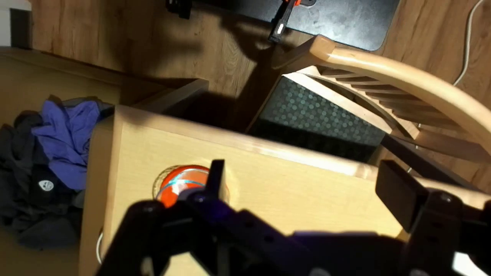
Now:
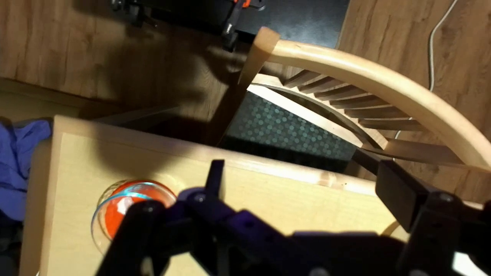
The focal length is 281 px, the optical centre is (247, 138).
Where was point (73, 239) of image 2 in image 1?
hidden
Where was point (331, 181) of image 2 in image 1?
[366, 174]
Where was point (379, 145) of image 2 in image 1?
[410, 135]
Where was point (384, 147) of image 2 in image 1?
[415, 137]
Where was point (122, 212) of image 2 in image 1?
[176, 193]
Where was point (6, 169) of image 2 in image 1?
[63, 145]
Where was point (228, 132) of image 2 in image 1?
[261, 116]
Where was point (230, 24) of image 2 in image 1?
[282, 24]
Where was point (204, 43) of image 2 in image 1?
[233, 18]
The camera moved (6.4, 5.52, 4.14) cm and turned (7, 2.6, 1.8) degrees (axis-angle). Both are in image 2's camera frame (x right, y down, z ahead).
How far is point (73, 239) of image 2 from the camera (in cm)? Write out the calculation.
In image 1: hidden, so can't triangulate
Depth ≈ 57.0 cm
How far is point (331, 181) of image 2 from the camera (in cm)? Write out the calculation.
In image 1: (366, 174)
Lens distortion: small
Corrected for the turn = (366, 174) rotated by (-7, -2.6, -1.8) degrees = (355, 205)
Parallax in x = 355 - 331 = 24 px
Pixels from centre = 355 - 247 = 108 px
Depth = (focal length * move right - pixels from centre * move ahead) / parallax = (281 * 6.4 - 108 * 4.14) / 24 = (1798.4 - 447.12) / 24 = 1351.28 / 24 = 56.3 cm
